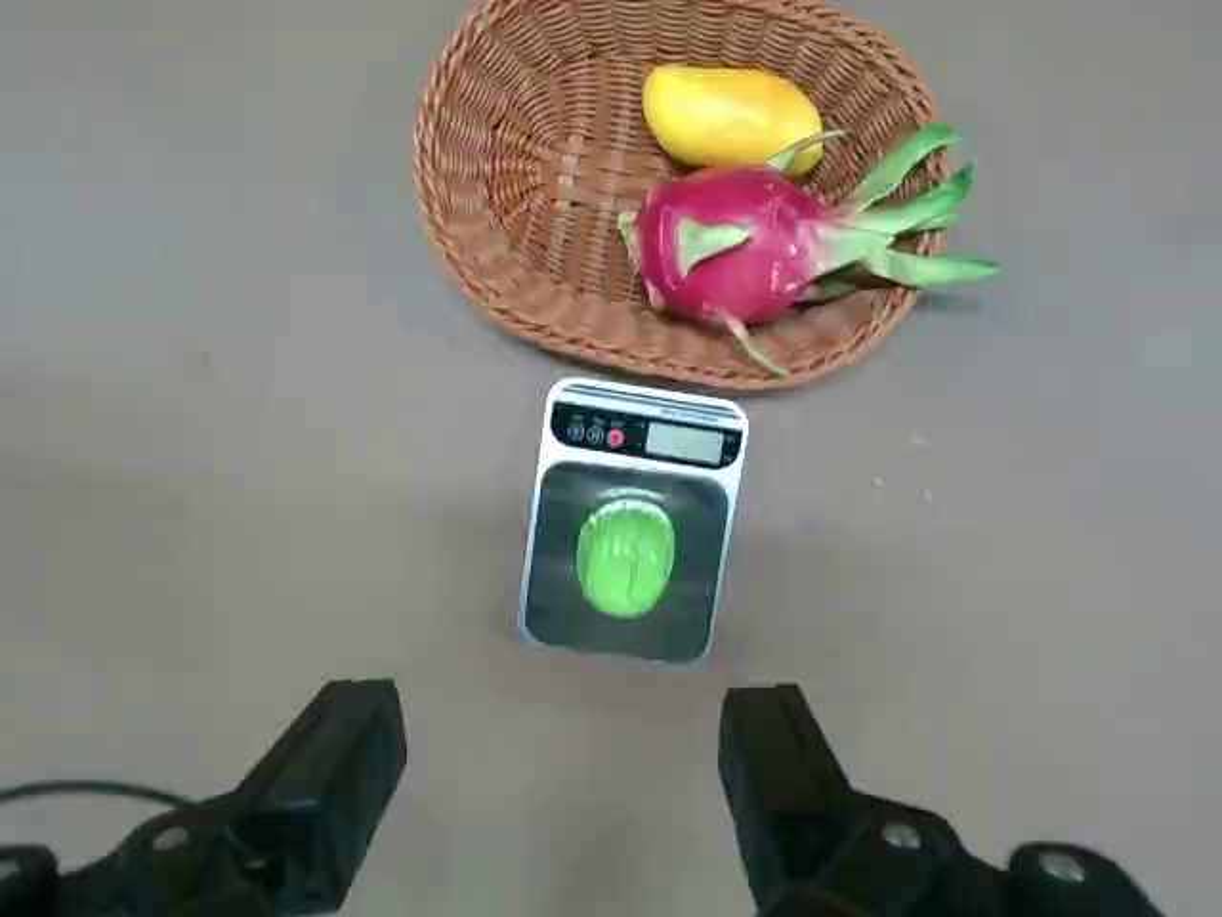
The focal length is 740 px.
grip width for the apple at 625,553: 2.5 inches
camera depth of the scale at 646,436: 21.2 inches
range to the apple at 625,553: 18.4 inches
